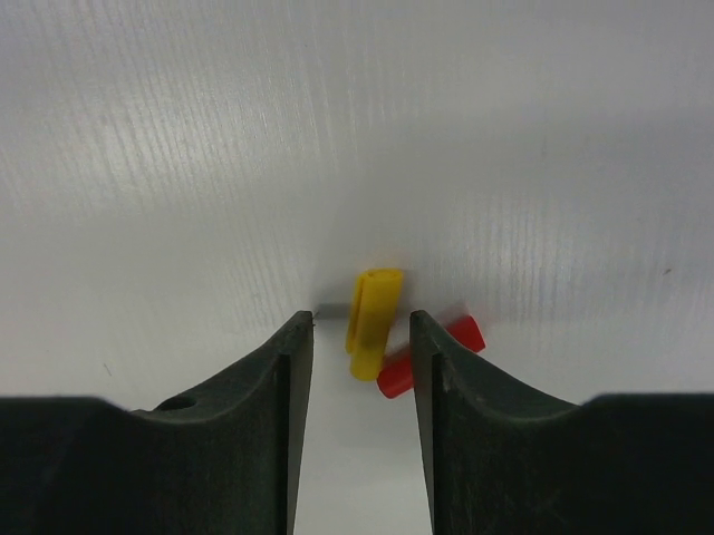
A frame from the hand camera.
**Tell me the width of the yellow cap @ [377, 287] in the real world.**
1.3 cm

**Tell me the distance from the viewpoint to the red cap @ [395, 379].
Options: 59.3 cm | 8.0 cm | 15.6 cm | 30.4 cm**
15.6 cm

**What's the camera's distance to the yellow cap @ [377, 287]?
Options: 14.1 cm | 27.7 cm | 54.3 cm**
14.1 cm

